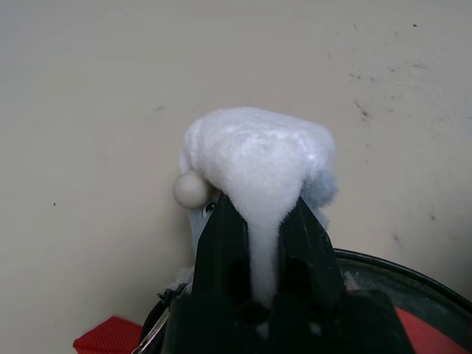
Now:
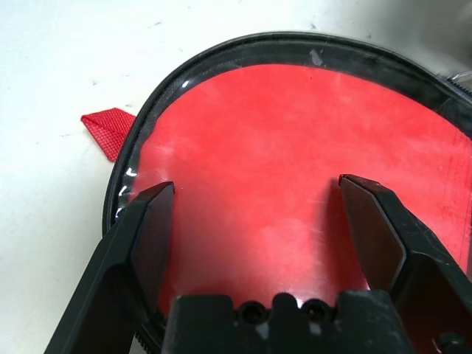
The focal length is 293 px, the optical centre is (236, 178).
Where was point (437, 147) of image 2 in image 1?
out of view
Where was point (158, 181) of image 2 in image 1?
out of view
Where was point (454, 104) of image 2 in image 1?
out of view
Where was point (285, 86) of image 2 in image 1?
hidden
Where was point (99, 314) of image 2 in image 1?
on the gripper
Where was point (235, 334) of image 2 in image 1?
on the gripper
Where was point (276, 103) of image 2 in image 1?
hidden
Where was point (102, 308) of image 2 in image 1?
on the gripper
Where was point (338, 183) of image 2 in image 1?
out of view
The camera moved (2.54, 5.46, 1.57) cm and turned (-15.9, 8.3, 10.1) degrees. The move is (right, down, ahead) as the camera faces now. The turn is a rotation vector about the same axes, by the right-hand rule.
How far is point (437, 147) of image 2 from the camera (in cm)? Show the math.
Match in image 1: out of view, so can't triangulate
Depth ≈ 13.2 cm
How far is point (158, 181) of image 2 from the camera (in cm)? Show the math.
Match in image 1: out of view, so can't triangulate
Depth ≈ 12.0 cm
